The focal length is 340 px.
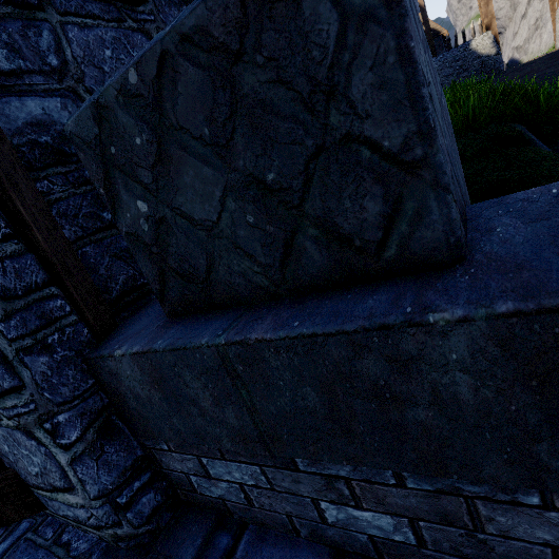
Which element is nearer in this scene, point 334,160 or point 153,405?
point 334,160

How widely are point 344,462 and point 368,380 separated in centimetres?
40

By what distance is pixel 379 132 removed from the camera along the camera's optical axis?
92cm

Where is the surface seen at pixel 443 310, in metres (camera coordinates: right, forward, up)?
(0.39, 0.81, -0.07)

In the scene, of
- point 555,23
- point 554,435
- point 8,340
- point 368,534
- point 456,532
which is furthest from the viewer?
point 555,23

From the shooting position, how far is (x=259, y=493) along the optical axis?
1.51 m

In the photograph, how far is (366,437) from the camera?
3.46ft

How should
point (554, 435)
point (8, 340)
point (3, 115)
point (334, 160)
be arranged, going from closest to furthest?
point (554, 435) → point (334, 160) → point (8, 340) → point (3, 115)

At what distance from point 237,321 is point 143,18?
288cm

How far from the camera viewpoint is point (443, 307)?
82 cm

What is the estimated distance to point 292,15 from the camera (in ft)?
2.92

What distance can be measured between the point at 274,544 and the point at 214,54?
197 cm

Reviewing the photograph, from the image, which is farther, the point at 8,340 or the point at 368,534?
the point at 8,340

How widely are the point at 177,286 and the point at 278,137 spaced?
2.73 feet

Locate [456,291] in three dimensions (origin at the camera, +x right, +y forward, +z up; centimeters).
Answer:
(45, 86, -3)

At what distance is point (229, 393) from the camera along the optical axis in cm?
127

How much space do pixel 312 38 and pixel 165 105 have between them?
56 cm

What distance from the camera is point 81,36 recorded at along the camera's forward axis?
2244 mm

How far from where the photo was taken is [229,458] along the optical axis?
1.49m

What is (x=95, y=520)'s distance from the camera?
1733 mm

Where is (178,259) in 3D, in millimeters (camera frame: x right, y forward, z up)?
(-441, 1469, 85)

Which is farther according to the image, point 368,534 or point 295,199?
point 368,534

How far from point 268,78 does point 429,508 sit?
55.9 inches
